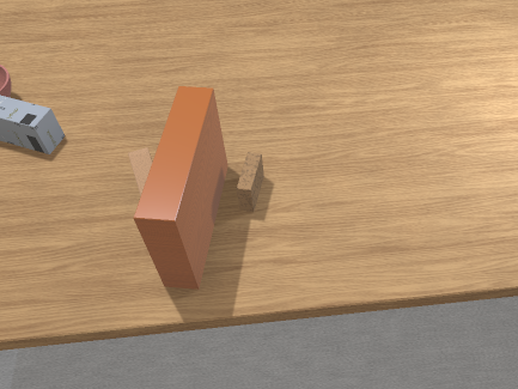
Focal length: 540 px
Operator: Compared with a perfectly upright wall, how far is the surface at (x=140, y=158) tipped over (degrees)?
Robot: 90
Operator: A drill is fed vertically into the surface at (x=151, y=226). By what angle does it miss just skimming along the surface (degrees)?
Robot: 0
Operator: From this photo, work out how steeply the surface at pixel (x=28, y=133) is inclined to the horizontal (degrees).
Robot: 90
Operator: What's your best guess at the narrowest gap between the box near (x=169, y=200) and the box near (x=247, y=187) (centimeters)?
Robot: 3
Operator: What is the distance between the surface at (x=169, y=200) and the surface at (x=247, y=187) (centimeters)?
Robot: 17
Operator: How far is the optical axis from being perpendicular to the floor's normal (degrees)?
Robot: 51
